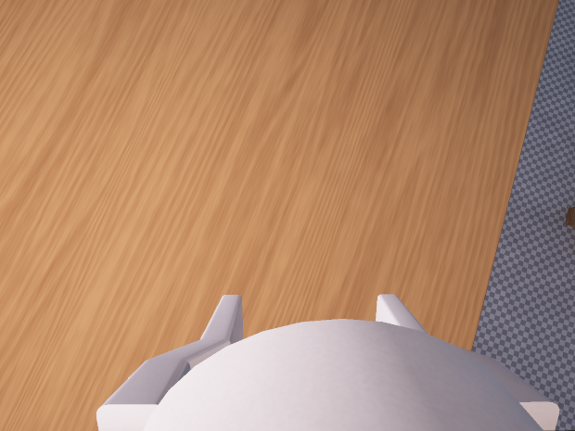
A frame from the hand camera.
1. For this image, determine the depth of the spot at (362, 137). (Unit: cm) A rough figure will do. Format: JSON
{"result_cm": 39}
2. Would you say the spot at (43, 360) or the spot at (462, 98) is farther from the camera? Format: JSON
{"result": "spot at (462, 98)"}
3. Estimate the camera's range to the spot at (493, 131). (Unit: cm) A rough figure will do. Format: JSON
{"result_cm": 40}
4. How far do you reckon the spot at (301, 257) is from the spot at (362, 137), in cm? A rough figure will do. Format: JSON
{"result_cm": 16}
5. Give the depth of the spot at (262, 178) relative to the camera. (Unit: cm) A rough figure will do. Format: JSON
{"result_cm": 37}
6. Tell me how far it is between the spot at (493, 131) and the spot at (294, 141). (Unit: cm) A rough figure will do. Format: JSON
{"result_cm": 24}
